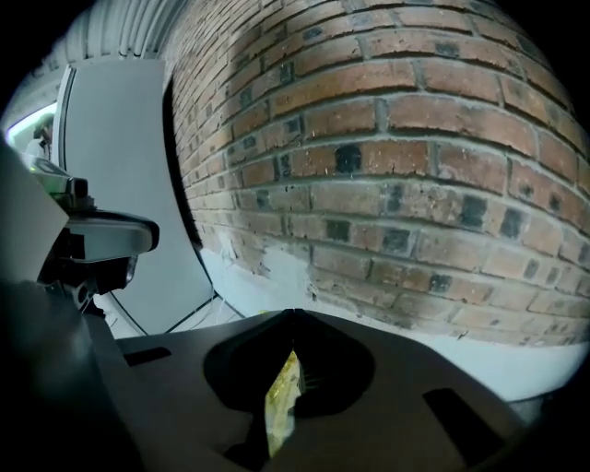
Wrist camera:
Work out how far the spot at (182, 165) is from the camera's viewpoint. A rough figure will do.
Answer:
52 cm
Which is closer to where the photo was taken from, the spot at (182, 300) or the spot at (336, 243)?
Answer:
The spot at (336, 243)
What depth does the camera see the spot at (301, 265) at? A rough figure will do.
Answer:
32 cm
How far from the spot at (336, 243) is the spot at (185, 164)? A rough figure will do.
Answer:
72 cm
